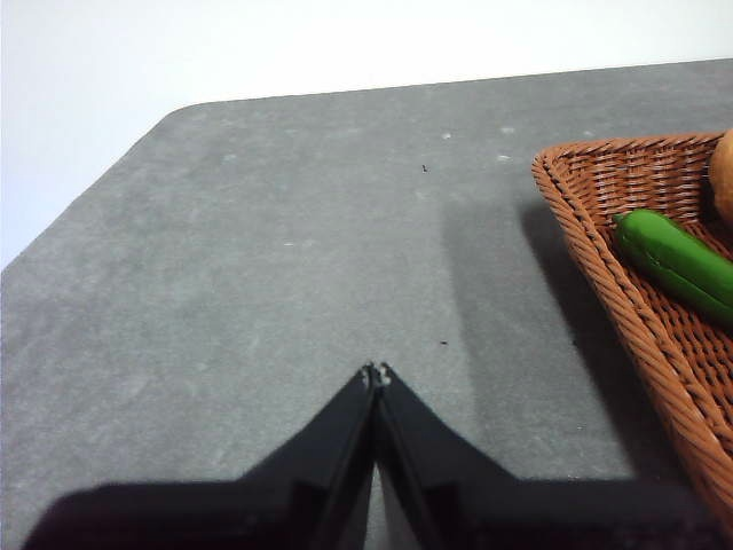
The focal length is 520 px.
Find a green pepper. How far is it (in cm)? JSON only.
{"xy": [695, 275], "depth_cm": 28.0}
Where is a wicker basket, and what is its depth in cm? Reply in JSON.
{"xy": [589, 180], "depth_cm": 36.4}
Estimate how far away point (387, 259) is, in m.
0.380
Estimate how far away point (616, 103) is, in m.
0.592
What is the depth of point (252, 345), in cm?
31.7
